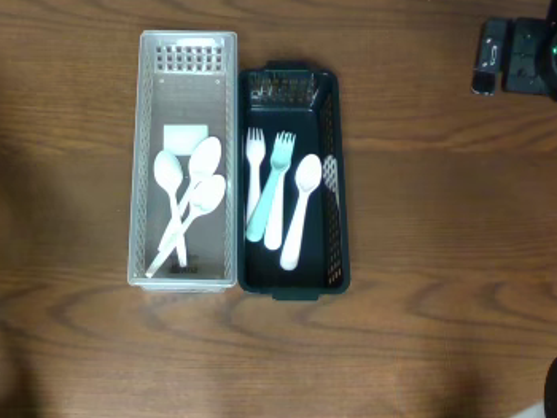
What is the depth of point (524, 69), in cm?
63.5
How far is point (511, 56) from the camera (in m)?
0.635
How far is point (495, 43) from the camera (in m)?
0.655
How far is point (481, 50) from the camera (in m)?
0.657
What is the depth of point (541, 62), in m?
0.621
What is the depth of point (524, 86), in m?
0.636
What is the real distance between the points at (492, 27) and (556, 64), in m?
0.080
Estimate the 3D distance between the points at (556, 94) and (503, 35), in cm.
7.0
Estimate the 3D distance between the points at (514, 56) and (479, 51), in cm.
3.3
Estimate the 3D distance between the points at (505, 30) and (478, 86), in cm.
5.4
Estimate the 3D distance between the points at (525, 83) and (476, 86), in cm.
4.3
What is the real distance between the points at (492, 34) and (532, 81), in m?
0.057
